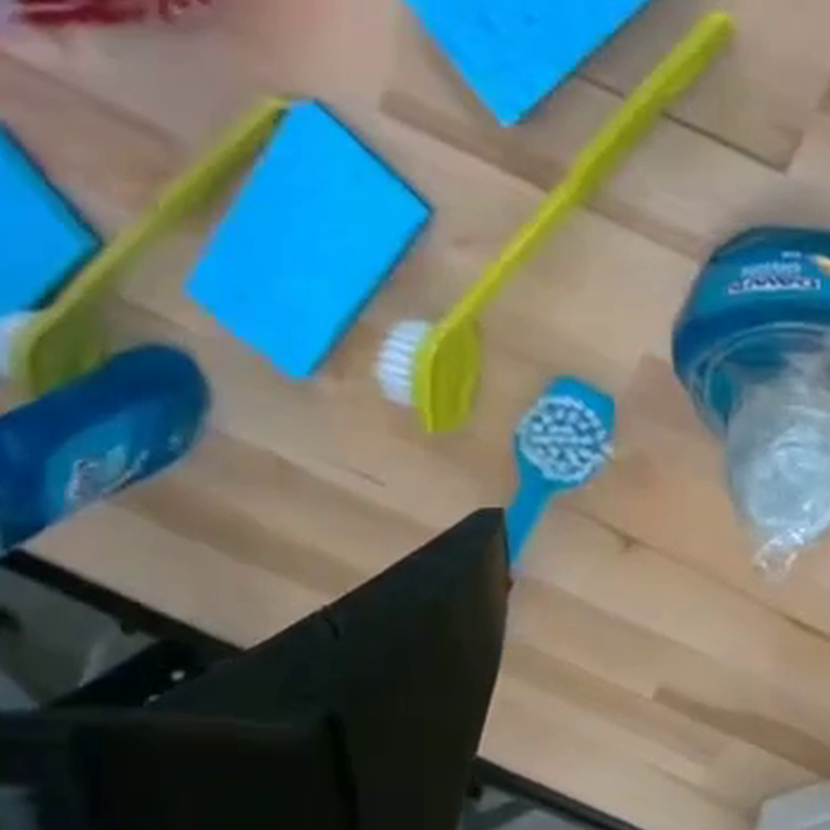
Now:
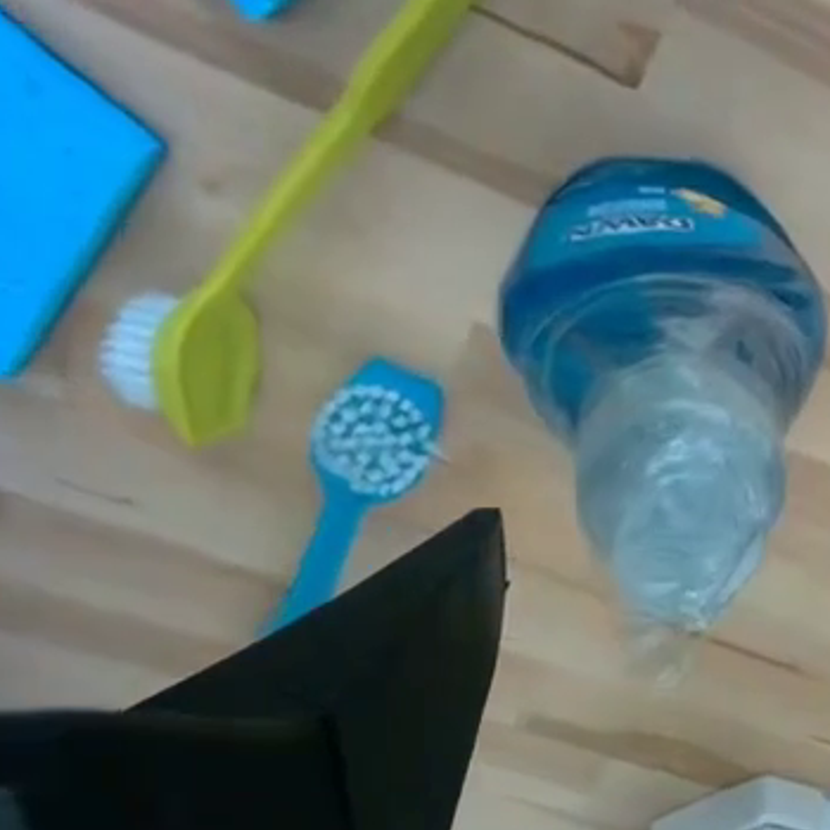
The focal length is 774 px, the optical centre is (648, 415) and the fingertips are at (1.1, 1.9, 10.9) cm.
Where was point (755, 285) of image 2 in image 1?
out of view
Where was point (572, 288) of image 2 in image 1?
[726, 329]
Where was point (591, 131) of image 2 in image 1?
[749, 206]
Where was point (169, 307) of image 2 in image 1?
[424, 329]
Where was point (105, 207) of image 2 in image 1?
[386, 255]
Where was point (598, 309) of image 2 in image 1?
[745, 345]
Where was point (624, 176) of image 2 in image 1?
[772, 242]
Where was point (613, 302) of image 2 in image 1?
[755, 340]
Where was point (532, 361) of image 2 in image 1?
[697, 379]
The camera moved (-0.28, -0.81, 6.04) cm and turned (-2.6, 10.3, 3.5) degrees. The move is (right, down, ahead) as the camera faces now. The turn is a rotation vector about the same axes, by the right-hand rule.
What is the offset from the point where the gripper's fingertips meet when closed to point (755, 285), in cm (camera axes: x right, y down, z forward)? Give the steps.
In image 1: out of view, so can't triangulate
Depth: about 17.8 cm
Right of the camera = (x - centre x) * depth / focal length = (755 - 648) * 17.8 / 774 = 2.5 cm
Down from the camera = (y - centre y) * depth / focal length = (285 - 415) * 17.8 / 774 = -3.0 cm
From the fingertips = (right, down, depth) - fingertips = (2.5, -3.0, 17.8) - (1.1, 1.9, 10.9) = (1.4, -4.9, 6.9) cm
Between the fingers? no
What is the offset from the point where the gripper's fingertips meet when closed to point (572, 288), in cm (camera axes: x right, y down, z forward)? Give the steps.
In image 1: (726, 329)
Lens distortion: small
With the camera's turn undone = (726, 329) rotated by (2.6, -10.3, -3.5) degrees = (580, 293)
Disparity in x = 580 - 572 = 8 px, too small to triangulate
Depth: about 17.8 cm
Right of the camera = (x - centre x) * depth / focal length = (572 - 648) * 17.8 / 774 = -1.7 cm
Down from the camera = (y - centre y) * depth / focal length = (288 - 415) * 17.8 / 774 = -2.9 cm
From the fingertips = (right, down, depth) - fingertips = (-1.7, -2.9, 17.8) - (1.1, 1.9, 10.9) = (-2.8, -4.8, 6.9) cm
Between the fingers? no
